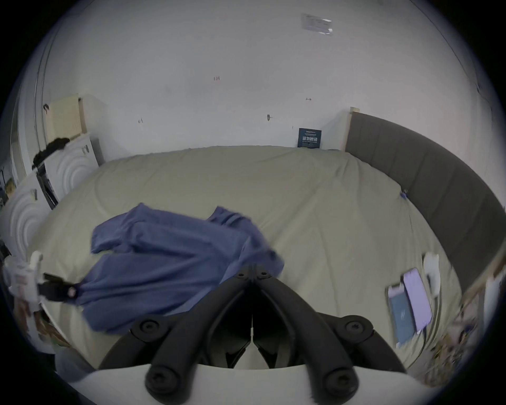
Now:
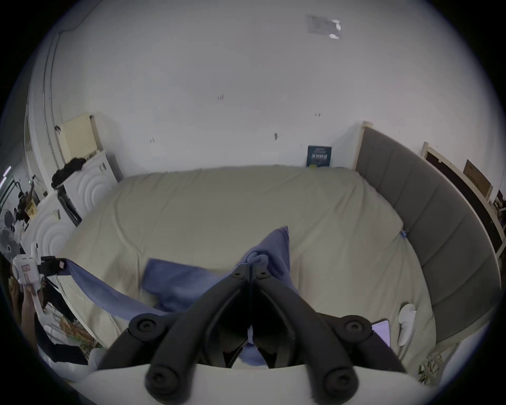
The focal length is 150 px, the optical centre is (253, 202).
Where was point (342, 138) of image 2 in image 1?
[331, 123]
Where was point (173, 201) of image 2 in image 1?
[160, 173]
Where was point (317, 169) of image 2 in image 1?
[308, 149]
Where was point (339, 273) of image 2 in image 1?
[357, 226]
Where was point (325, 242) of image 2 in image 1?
[333, 200]
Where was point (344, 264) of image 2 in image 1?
[359, 219]
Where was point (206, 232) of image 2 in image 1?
[200, 195]
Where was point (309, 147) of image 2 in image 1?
[300, 129]
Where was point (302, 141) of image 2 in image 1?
[293, 124]
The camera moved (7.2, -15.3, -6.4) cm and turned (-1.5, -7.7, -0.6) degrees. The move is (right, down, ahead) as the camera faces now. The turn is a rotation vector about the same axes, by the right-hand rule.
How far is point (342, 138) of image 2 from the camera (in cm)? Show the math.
Match in image 1: (331, 123)
Lens distortion: too large to triangulate
Depth by eye ~ 86.5 cm
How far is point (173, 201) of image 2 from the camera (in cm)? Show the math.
Match in image 1: (160, 173)
Lens distortion: too large to triangulate
Depth by eye ~ 73.2 cm
